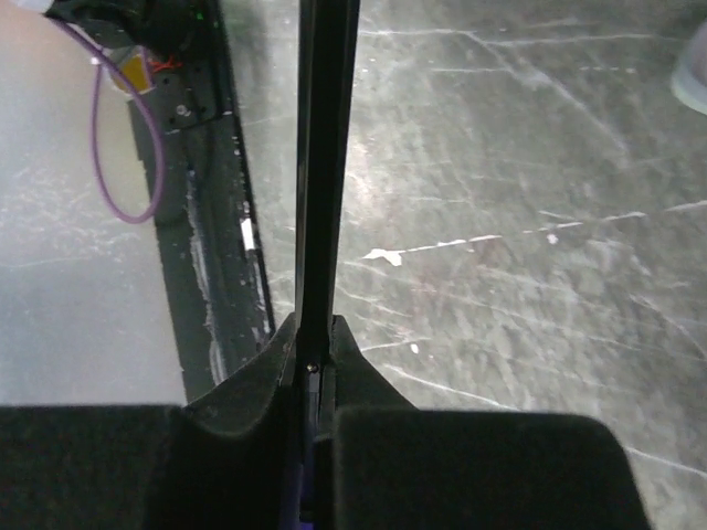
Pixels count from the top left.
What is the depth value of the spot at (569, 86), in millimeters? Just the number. 357
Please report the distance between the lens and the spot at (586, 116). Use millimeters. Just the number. 355
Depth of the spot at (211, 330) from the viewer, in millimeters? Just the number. 489
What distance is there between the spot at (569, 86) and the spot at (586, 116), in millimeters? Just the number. 25
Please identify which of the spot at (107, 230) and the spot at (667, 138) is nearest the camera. spot at (667, 138)
